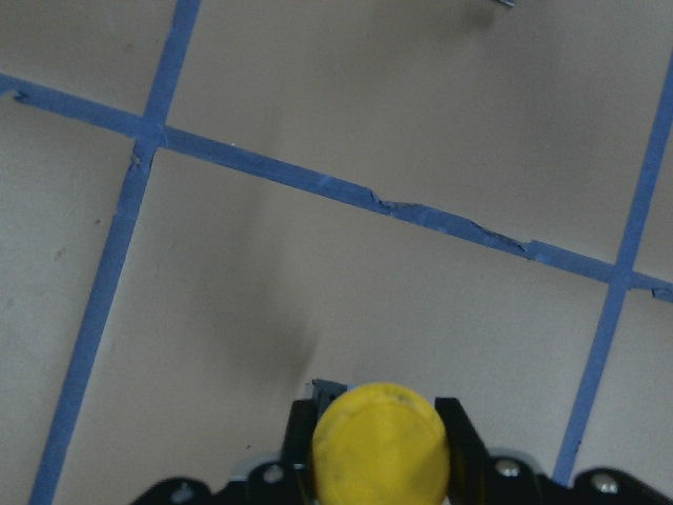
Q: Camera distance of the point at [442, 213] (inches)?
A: 9.3 inches
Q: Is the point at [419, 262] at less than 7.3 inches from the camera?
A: nope
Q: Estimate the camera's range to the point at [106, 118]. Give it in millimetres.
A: 217 millimetres
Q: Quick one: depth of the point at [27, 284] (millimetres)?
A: 216 millimetres
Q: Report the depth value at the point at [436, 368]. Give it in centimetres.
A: 23.8 centimetres
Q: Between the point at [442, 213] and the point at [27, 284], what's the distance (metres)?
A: 0.191 metres
